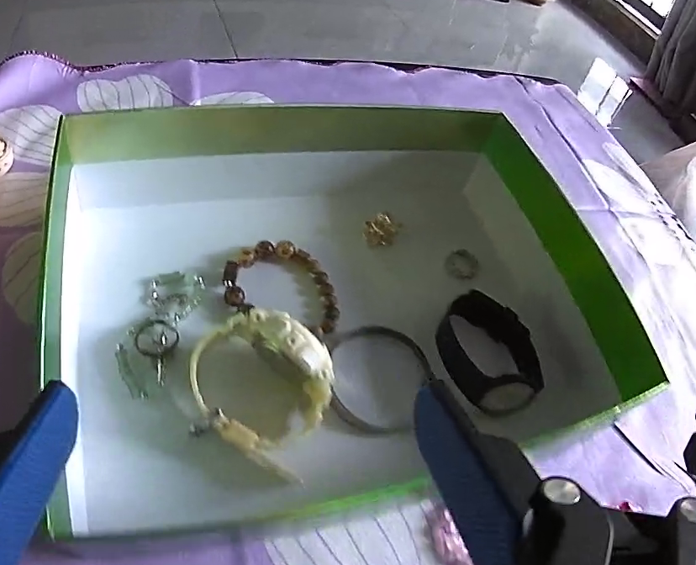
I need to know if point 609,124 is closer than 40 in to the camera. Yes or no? no
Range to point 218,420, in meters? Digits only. 0.208
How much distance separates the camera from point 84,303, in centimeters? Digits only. 24.3
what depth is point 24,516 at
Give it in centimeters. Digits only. 6.9
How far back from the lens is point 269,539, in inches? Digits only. 8.1
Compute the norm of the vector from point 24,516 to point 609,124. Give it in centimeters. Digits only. 188.3
